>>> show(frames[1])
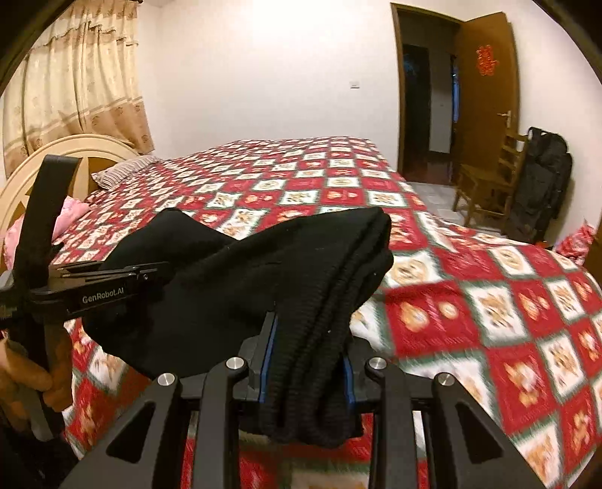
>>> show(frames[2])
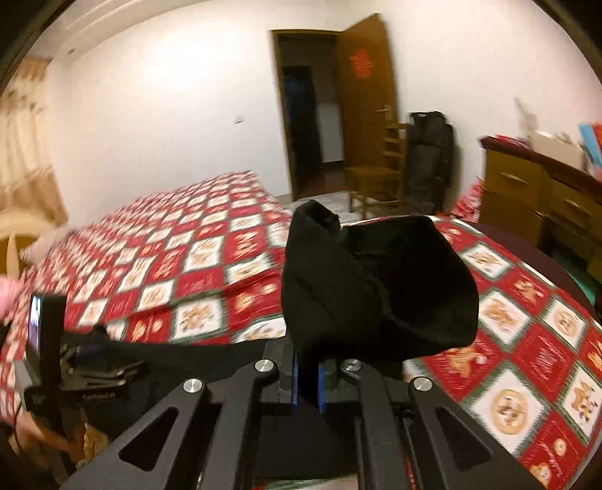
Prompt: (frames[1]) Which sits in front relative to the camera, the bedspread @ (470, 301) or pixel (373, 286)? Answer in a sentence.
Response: I'd say pixel (373, 286).

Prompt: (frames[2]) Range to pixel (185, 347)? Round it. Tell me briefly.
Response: Roughly 24 cm.

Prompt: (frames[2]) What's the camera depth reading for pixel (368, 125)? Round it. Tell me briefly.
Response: Roughly 201 cm from the viewpoint.

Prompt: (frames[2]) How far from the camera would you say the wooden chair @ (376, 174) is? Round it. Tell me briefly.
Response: 172 cm from the camera.

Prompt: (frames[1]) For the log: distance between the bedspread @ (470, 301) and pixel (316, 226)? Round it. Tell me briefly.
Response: 21 cm or so.

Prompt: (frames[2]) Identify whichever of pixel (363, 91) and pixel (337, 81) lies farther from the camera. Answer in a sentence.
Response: Pixel (337, 81) is farther.

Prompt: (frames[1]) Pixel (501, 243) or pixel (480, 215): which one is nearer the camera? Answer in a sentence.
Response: That's pixel (501, 243).

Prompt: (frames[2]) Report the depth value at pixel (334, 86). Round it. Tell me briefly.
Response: 339 cm or so.

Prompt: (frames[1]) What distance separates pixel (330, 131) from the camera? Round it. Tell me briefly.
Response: Maybe 202 cm.

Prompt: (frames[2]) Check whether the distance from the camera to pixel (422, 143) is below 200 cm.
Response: Yes

